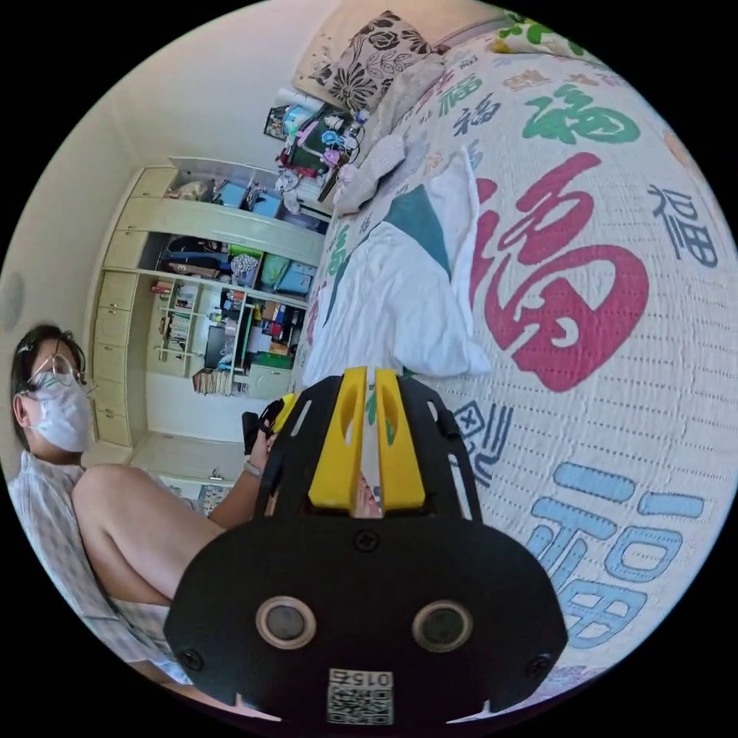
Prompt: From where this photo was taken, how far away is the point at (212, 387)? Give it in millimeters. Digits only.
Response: 2191

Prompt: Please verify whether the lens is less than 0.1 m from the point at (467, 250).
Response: No

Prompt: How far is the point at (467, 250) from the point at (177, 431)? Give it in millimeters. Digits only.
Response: 3751

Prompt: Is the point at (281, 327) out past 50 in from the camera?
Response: Yes

